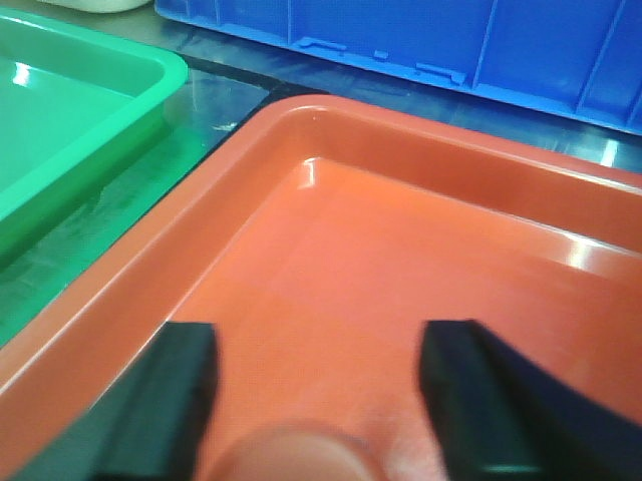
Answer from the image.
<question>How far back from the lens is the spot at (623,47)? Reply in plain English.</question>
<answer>The camera is 27.3 cm from the spot at (623,47).</answer>
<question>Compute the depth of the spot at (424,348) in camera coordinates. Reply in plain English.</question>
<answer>10.7 cm or so.</answer>
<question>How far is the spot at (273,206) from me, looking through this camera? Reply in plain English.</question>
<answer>Its depth is about 25.6 cm.</answer>
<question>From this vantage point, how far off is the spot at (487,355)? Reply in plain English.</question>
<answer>Estimated at 10.1 cm.</answer>
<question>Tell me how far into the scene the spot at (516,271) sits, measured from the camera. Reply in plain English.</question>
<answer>It's roughly 22.8 cm from the lens.</answer>
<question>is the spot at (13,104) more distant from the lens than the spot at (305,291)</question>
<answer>yep</answer>
